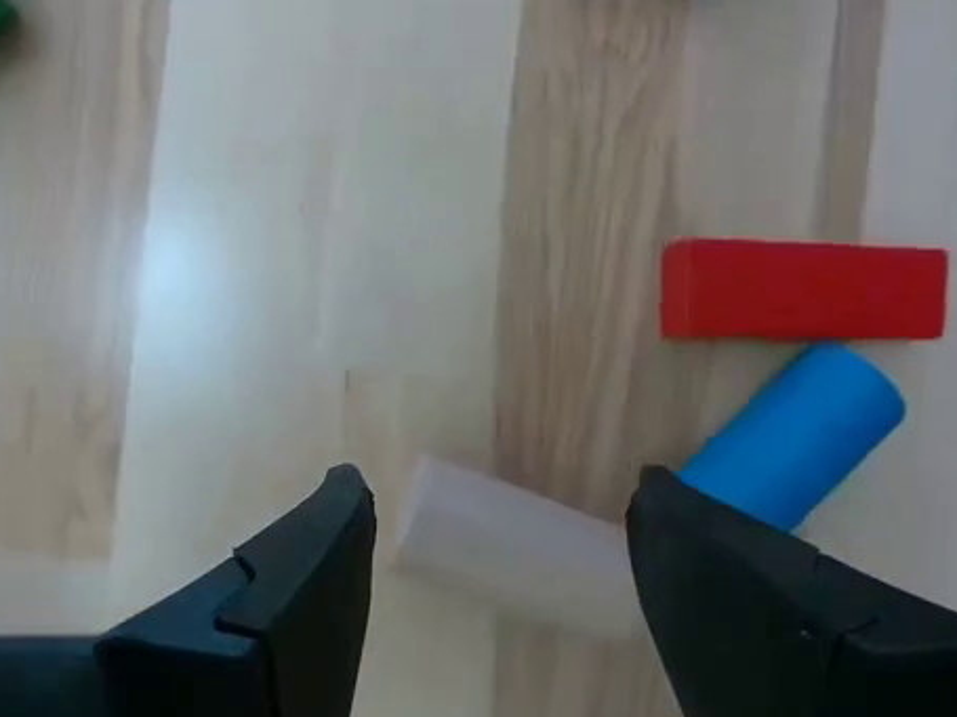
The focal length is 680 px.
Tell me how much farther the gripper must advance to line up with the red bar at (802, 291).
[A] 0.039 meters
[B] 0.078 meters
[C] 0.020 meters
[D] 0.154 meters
[B] 0.078 meters
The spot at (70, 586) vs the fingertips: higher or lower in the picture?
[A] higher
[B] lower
[B] lower
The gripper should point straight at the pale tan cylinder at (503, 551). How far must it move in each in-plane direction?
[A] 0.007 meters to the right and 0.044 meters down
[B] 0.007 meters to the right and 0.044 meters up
[A] 0.007 meters to the right and 0.044 meters down
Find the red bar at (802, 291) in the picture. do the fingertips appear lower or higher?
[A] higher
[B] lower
[B] lower
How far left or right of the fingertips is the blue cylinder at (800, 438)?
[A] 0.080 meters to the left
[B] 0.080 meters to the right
[B] 0.080 meters to the right
